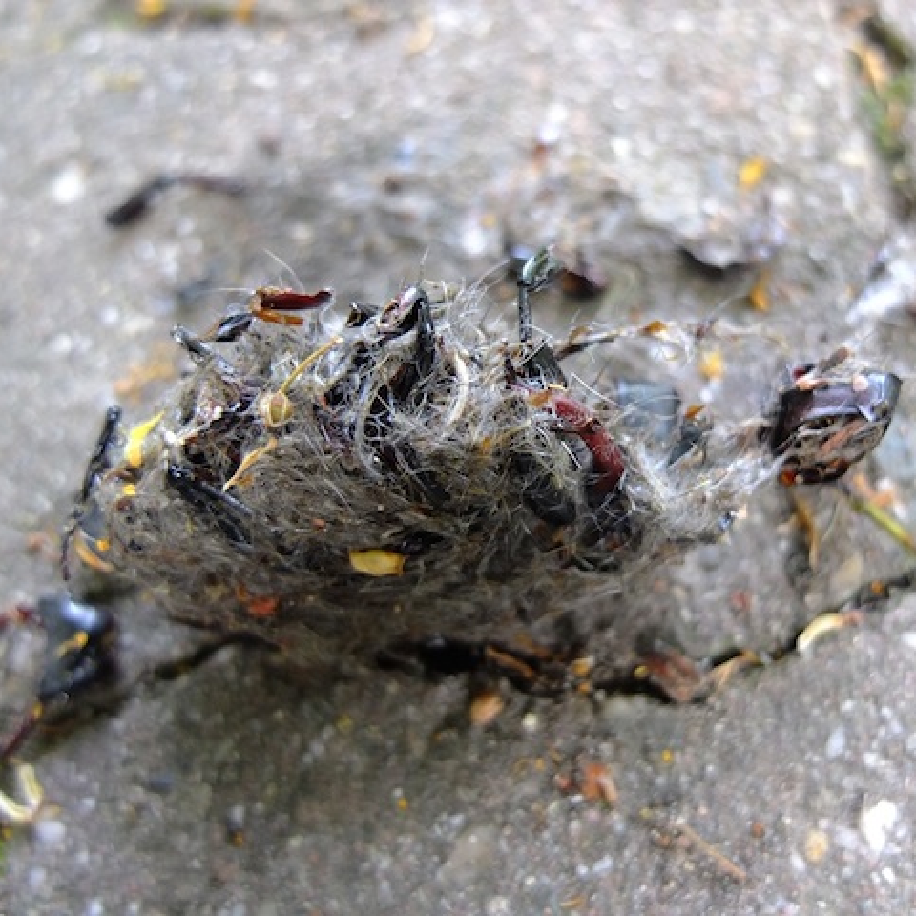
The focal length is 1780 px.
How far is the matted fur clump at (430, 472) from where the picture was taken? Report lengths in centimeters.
9.4 cm
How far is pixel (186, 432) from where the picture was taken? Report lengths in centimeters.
9.5 cm
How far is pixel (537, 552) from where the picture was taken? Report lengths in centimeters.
10.1 cm
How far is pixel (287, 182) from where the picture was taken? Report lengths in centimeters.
13.3 cm
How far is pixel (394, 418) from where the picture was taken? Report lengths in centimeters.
9.2 cm
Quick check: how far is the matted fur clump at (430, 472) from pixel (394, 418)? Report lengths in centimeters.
0.4 cm
